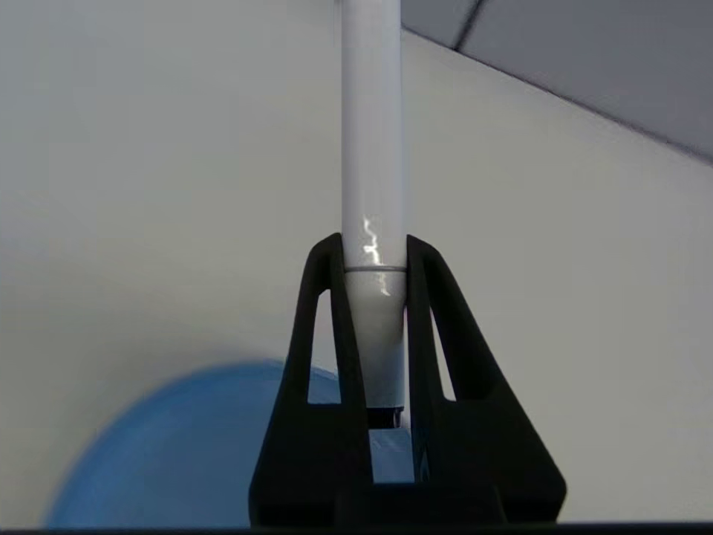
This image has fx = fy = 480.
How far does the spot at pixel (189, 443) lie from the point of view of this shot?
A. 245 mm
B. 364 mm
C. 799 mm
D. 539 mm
A
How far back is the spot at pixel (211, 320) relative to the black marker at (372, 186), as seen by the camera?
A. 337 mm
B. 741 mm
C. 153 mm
C
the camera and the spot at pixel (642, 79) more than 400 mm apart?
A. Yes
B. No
B
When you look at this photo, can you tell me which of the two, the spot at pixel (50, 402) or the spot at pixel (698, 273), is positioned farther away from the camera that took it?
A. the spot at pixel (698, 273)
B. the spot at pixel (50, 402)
A
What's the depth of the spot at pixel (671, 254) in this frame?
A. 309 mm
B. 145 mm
A
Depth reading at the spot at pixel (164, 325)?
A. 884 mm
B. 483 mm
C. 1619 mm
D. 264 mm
D
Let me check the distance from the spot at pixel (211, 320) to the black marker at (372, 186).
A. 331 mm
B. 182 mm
B
